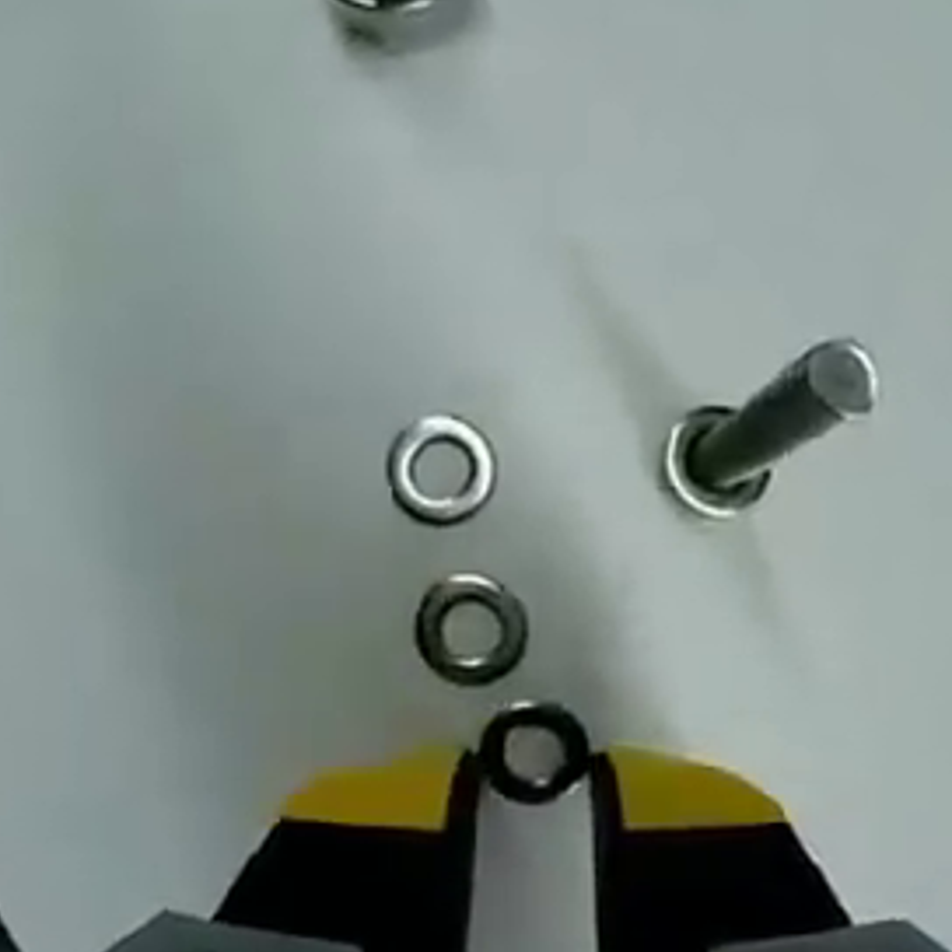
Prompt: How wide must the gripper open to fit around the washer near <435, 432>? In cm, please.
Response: Probably around 1.9 cm.

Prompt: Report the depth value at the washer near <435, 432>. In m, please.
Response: About 0.134 m from the camera.

